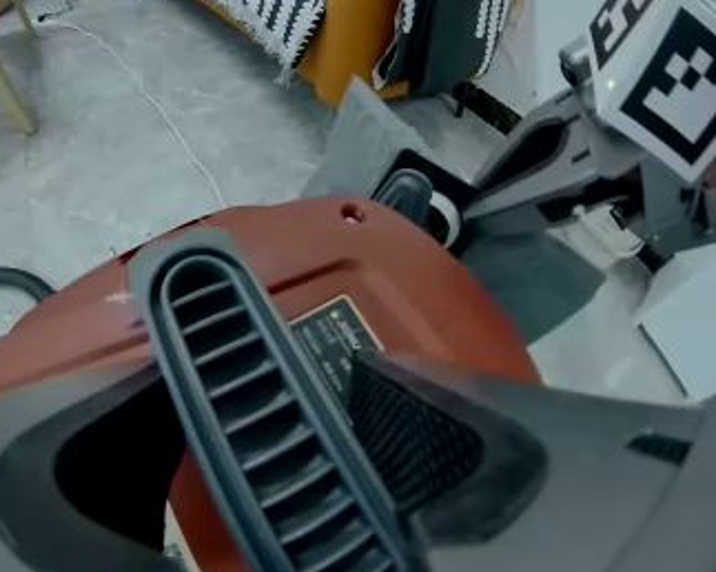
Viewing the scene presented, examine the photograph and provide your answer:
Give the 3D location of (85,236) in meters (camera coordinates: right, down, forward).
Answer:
(-0.530, -0.073, 0.516)

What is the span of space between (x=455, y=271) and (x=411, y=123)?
1003mm

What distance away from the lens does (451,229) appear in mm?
248

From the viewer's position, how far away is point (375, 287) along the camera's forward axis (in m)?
0.140

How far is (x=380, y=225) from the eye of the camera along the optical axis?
16.0 centimetres

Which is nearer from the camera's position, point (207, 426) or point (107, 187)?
point (207, 426)

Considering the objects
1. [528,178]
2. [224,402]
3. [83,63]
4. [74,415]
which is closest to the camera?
[74,415]

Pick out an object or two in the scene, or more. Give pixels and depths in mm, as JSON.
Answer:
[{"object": "black ribbed handle", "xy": [211, 329], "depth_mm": 80}]

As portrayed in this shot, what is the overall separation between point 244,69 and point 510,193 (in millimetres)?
1086

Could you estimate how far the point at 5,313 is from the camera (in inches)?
15.71

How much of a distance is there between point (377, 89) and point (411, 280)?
674mm

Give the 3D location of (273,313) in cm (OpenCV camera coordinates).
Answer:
(-2.1, 0.8, 8.5)

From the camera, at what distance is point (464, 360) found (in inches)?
5.81

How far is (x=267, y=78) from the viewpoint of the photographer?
0.932 meters

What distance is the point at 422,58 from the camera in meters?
0.617

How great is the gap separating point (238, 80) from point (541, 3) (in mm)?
1002

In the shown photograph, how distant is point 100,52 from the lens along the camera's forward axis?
2.596 ft

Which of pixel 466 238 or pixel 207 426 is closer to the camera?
pixel 207 426
